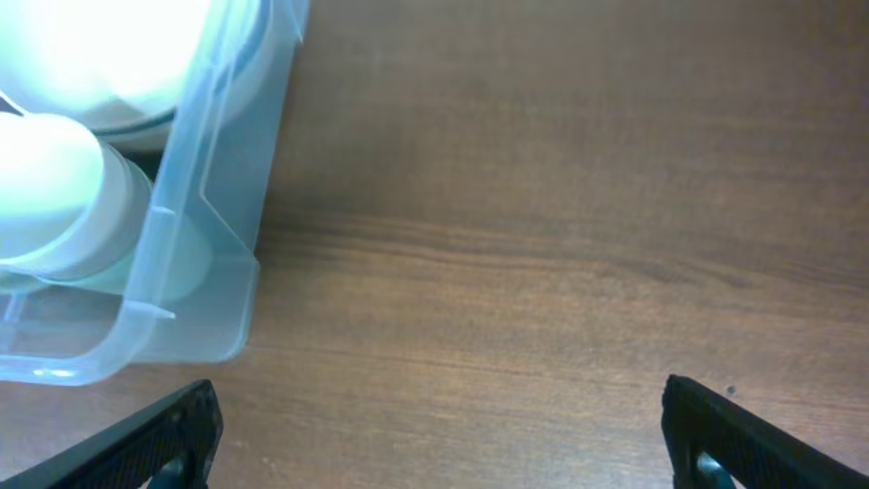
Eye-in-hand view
how far forward must the claw go to be level with the container at pixel (76,332)
I need it in cm. Return JSON. -> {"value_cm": 18.4}
how much to nudge the hand left or right for the container at pixel (76,332)
I need it in cm. Return JSON. Count right as positive. -> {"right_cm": -25.4}
